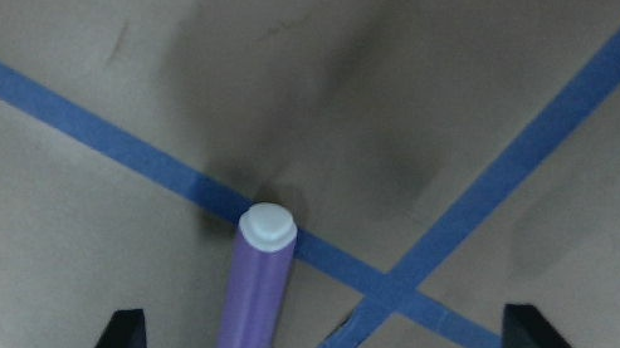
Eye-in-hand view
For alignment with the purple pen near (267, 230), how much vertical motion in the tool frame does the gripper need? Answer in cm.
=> Up 3 centimeters.
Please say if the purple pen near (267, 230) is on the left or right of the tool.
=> Left.
